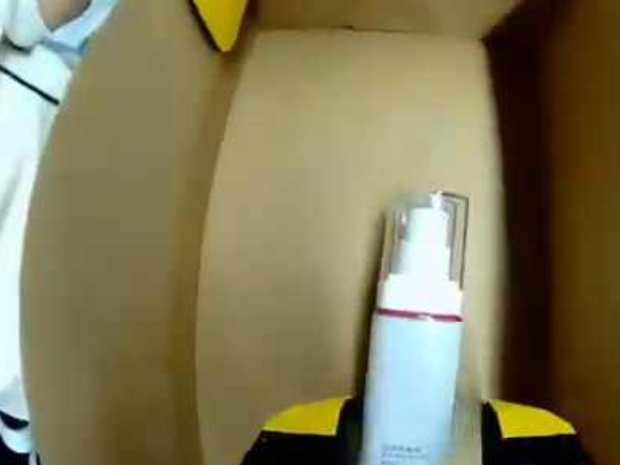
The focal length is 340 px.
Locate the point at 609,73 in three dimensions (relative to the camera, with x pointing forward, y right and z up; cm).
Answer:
(7.2, 9.6, 5.9)

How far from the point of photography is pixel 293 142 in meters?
0.148

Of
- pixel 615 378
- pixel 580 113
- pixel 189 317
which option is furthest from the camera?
pixel 189 317

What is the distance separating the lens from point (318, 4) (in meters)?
0.139

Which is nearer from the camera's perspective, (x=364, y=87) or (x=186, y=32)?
(x=186, y=32)

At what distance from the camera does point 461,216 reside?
127 millimetres

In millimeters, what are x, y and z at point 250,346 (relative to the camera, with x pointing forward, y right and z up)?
(136, -27, -47)

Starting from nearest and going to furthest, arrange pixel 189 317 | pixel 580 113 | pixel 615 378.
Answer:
pixel 615 378
pixel 580 113
pixel 189 317

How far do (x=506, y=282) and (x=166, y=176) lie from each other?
0.459 ft

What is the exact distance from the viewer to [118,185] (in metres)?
0.094

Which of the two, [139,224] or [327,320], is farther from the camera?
[327,320]

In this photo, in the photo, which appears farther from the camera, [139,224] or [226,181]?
[226,181]

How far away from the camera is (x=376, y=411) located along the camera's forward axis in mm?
97

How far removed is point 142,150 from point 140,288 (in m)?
0.045

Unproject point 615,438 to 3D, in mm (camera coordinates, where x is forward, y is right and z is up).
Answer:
(58, 91, -67)

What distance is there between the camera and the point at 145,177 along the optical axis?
107 mm

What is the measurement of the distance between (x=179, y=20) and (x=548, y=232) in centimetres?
17.3

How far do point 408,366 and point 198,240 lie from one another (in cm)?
10.1

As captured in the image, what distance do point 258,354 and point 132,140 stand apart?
0.310 ft

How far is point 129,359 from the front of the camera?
0.324 feet

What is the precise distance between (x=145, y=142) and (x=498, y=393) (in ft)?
0.539

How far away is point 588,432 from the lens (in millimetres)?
73

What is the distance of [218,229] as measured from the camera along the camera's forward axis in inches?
5.80
